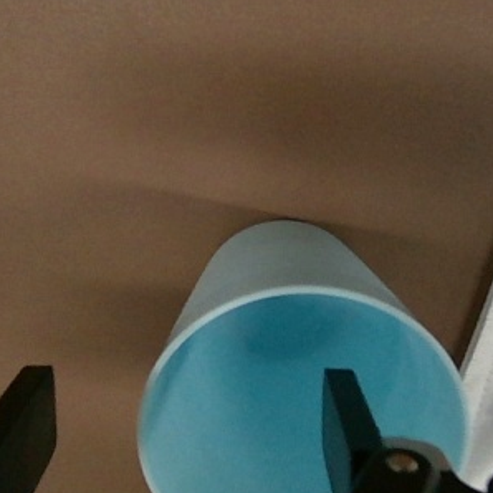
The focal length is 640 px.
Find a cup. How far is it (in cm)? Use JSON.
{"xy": [285, 306], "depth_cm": 23.1}
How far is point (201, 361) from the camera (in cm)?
21.0
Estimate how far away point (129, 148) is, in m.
0.217
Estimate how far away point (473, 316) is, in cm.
23.1
